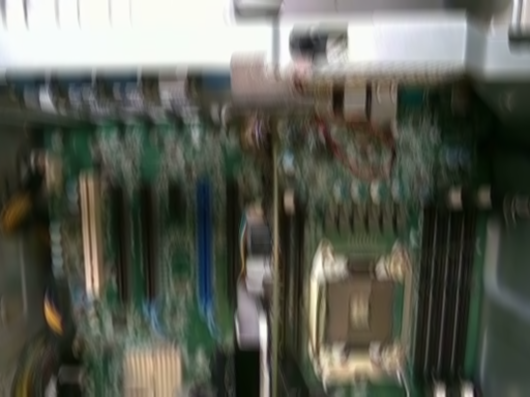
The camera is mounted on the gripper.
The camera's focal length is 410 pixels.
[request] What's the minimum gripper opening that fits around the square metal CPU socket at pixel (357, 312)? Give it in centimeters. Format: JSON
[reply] {"estimate_cm": 7.7}
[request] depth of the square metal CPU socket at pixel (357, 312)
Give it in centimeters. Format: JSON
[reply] {"estimate_cm": 30.5}
